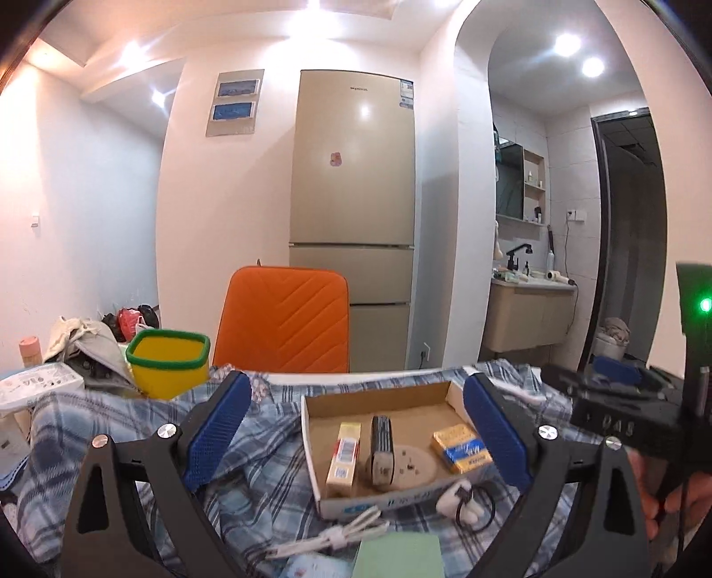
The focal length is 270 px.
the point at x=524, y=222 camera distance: 1.683 meters
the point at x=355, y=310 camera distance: 1.124 meters
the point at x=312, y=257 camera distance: 1.052 meters
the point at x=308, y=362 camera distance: 0.654 meters
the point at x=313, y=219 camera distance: 1.023 meters
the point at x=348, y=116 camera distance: 0.951 meters
